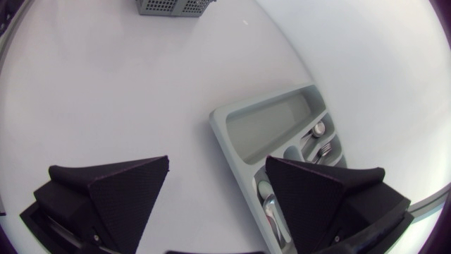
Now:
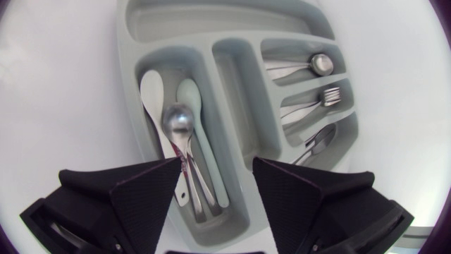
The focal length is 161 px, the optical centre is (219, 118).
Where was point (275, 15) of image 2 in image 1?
[288, 101]
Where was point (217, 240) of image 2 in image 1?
out of view
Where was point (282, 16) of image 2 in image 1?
[291, 99]
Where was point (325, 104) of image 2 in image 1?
[322, 154]
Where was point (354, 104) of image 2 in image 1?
[342, 150]
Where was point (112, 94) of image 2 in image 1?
[224, 197]
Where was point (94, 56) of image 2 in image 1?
[200, 171]
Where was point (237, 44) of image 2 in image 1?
[289, 148]
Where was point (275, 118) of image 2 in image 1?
hidden
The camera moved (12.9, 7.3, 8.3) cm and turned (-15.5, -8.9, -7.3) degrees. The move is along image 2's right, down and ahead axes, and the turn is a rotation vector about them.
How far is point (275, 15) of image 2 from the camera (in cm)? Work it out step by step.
In image 1: (288, 101)
Lens distortion: too large to triangulate
Depth by eye ≈ 22.5 cm
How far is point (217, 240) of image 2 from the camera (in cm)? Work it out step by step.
In image 1: out of view, so can't triangulate
Depth by eye ≈ 12.8 cm
